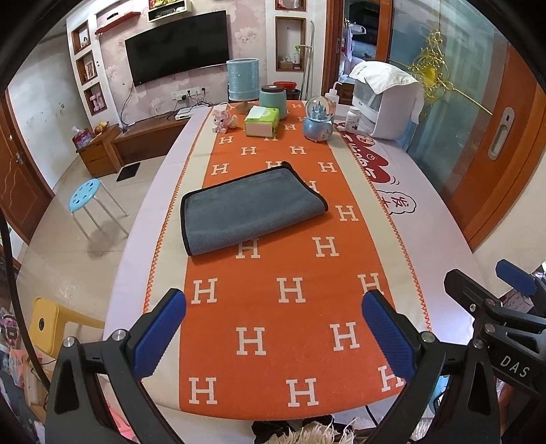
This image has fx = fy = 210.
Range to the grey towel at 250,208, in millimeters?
Somewhere near 441 millimeters.
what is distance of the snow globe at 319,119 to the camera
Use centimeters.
It's about 59.4 centimeters away.
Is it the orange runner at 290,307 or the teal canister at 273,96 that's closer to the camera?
The orange runner is closer.
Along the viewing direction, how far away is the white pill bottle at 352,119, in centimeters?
Its depth is about 66.0 centimeters.
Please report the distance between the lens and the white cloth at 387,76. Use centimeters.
Maybe 47.3 centimeters.
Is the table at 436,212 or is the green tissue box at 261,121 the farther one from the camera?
The green tissue box is further.
